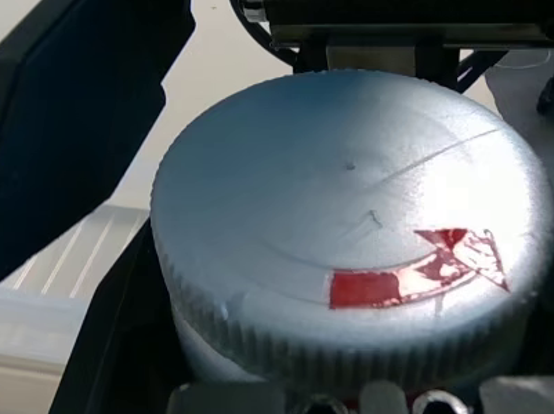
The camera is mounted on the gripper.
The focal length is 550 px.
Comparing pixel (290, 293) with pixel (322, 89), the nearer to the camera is pixel (290, 293).
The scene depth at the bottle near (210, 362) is 0.08 m.
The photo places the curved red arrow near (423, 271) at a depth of 0.07 m.
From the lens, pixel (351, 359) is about 0.07 m away.
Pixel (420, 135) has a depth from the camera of 0.09 m.
